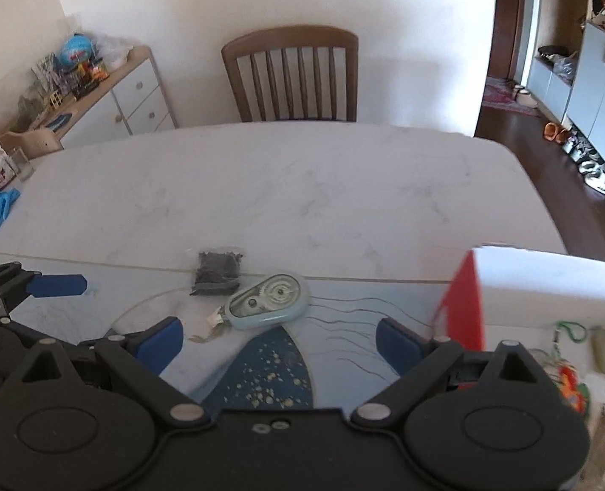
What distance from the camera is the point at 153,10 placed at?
0.745 meters

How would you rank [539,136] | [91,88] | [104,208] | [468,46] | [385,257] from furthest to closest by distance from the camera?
[539,136], [468,46], [91,88], [104,208], [385,257]

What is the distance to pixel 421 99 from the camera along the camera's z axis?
1.062 metres

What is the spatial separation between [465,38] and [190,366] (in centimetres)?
124.0

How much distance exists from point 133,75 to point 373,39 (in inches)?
32.53

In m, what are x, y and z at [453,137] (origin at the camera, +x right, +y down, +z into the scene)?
(0.238, -0.168, 0.433)

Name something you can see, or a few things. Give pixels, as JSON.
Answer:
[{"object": "red box", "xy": [465, 306]}]

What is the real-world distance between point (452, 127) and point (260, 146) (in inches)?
41.02

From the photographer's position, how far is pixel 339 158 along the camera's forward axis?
0.415 meters

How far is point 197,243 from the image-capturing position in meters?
0.349

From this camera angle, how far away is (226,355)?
26.5cm

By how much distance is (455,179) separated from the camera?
37.7 cm

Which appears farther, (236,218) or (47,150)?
(47,150)

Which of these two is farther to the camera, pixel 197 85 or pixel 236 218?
pixel 197 85

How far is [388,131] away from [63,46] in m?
1.161

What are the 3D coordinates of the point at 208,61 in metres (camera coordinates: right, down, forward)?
(-0.315, -0.642, 0.930)

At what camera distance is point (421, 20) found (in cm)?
81.1

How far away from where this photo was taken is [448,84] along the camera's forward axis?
0.999 meters
